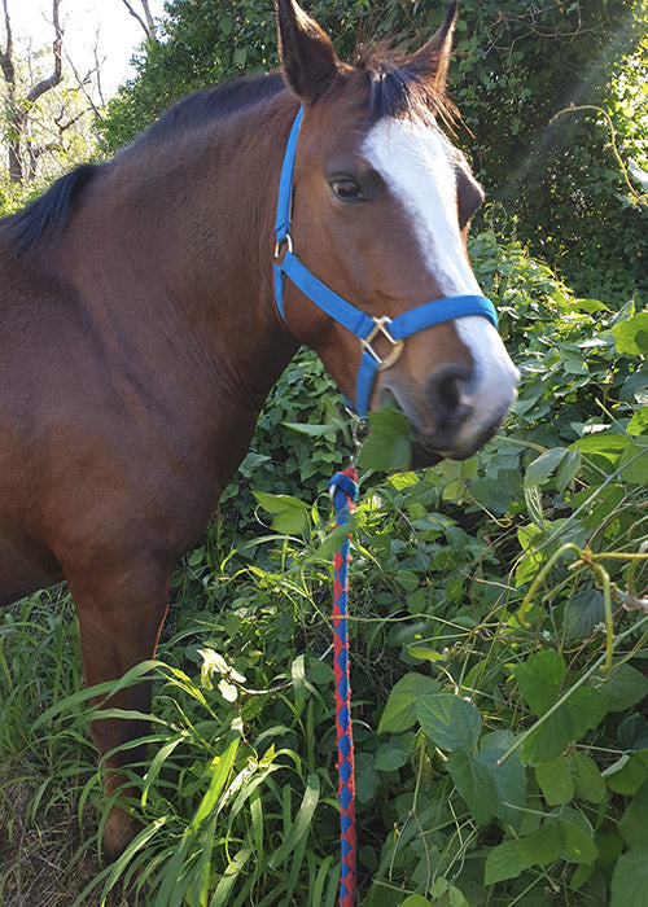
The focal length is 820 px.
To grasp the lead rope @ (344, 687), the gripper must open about 0.02 meters.
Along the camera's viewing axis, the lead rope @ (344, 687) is 1.43 meters out.
